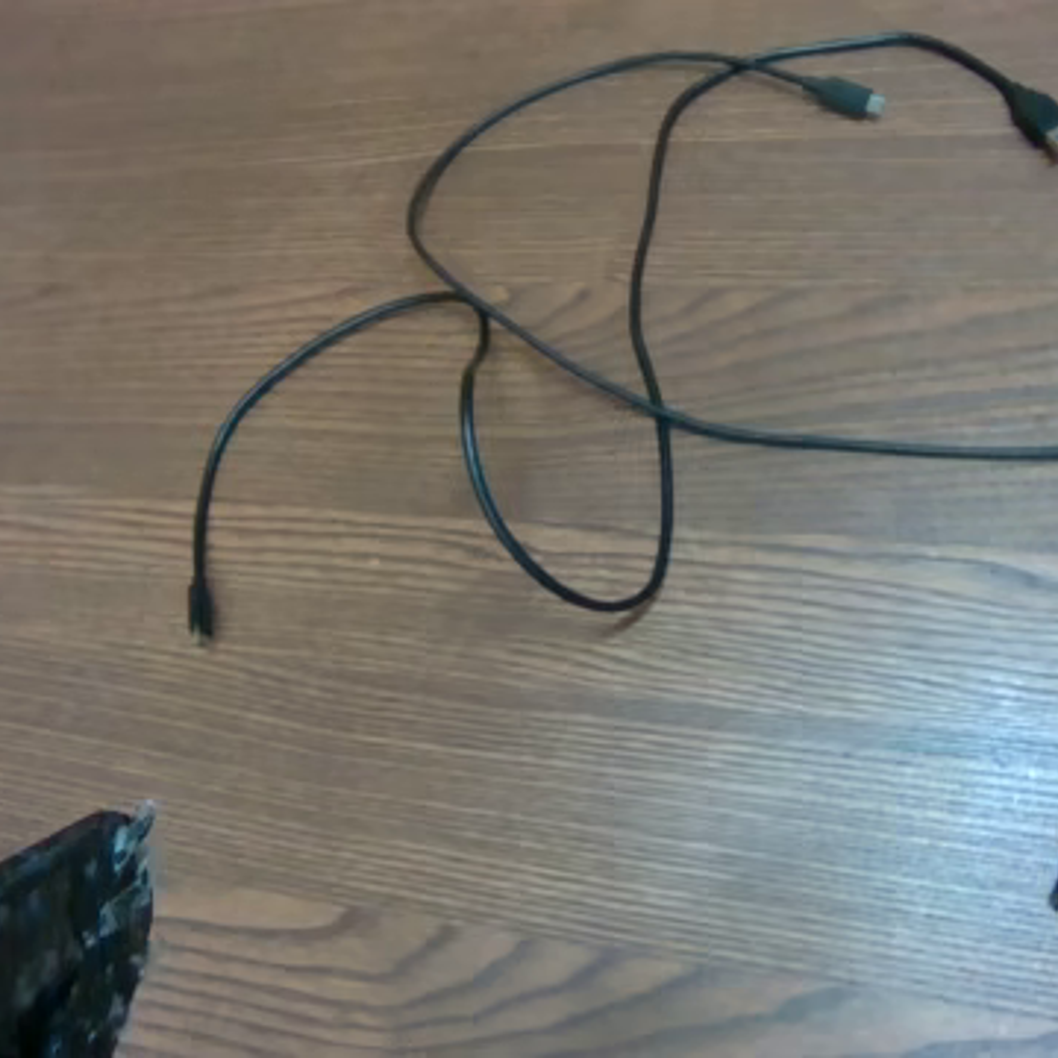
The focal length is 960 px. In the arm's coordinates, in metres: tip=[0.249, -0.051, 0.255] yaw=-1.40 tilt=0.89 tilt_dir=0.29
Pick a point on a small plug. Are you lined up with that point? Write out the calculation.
Small plug: pixel (1041, 119)
Where the gripper would land if lowered straight down: (720, 940)
Offset right in the picture ~ 0.158 m
Offset up in the picture ~ 0.345 m
Picture right, in the arm's axes = (cos(yaw), sin(yaw)) = (cos(-1.40), sin(-1.40)) = (0.170, -0.985)
Picture up, in the arm's axes = (-sin(yaw), cos(yaw)) = (0.985, 0.170)
Move = offset right * picture right + offset up * picture up = 0.158 * (0.170, -0.985) + 0.345 * (0.985, 0.170) = (0.367, -0.097) m
Target = tip + move = (0.249, -0.051) + (0.367, -0.097) = (0.616, -0.148) m
Distance to move = sqrt(0.367**2 + (-0.097)**2) = 0.380 m
Lined up (within 0.02 m)? 0.380 >= 0.02, so no
